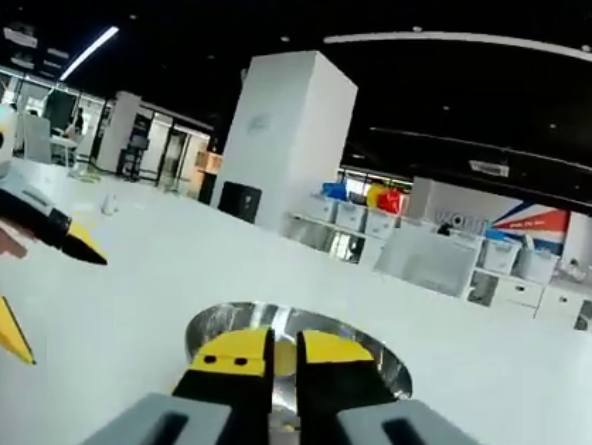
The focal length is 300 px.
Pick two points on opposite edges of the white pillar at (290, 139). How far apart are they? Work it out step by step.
True span ≈ 135.7 cm
Endpoints: (233, 123), (342, 154)
Span in pixels = √((342 - 233)² + (154 - 123)²) = 113 px
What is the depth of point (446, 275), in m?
1.131
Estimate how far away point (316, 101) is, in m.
3.097
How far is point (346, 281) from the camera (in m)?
0.879
